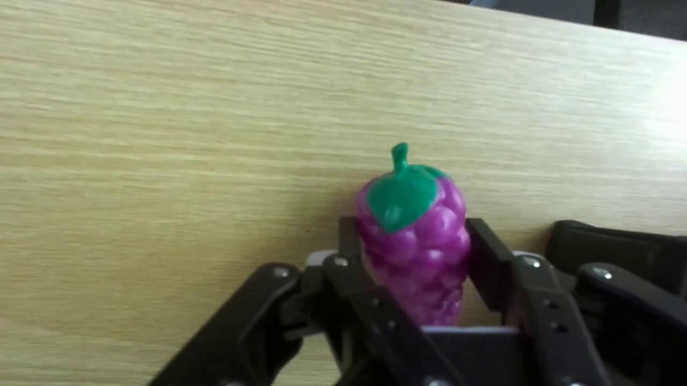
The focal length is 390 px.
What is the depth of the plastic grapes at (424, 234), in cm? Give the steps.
Actual size ≈ 3.8 cm
Edge pixels: (362, 244), (466, 228)
Apparent size = √((466 − 362)² + (244 − 228)²) = 105 px
Distance from the camera = focal length × actual size / apparent size = 390 × 3.8 / 105 = 14.1 cm
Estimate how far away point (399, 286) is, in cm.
14.4
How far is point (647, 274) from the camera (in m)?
0.141
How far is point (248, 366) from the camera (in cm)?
8.7
